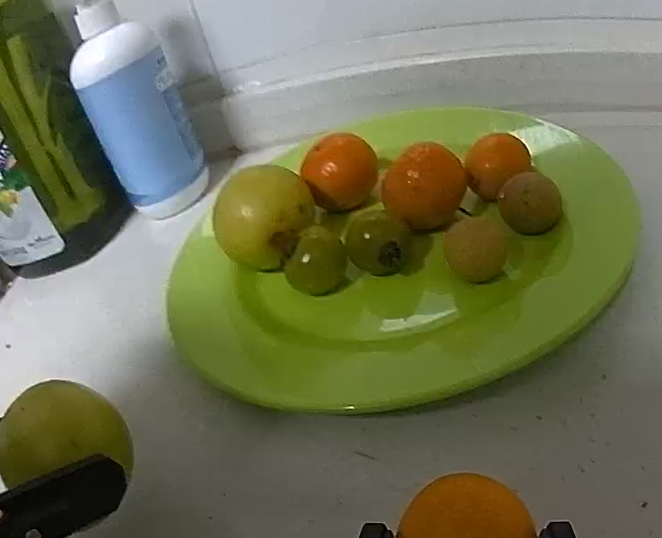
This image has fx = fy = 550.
Distance from camera: which is greater, the spot at pixel 640,125 or the spot at pixel 199,62?
(a) the spot at pixel 640,125 (b) the spot at pixel 199,62
=> b
Distance from camera: which is greater, the spot at pixel 324,23 or the spot at pixel 615,482?
(a) the spot at pixel 615,482 (b) the spot at pixel 324,23
=> b
Distance from camera: which is greater, the spot at pixel 626,470 or the spot at pixel 304,321?
(a) the spot at pixel 304,321 (b) the spot at pixel 626,470
=> a
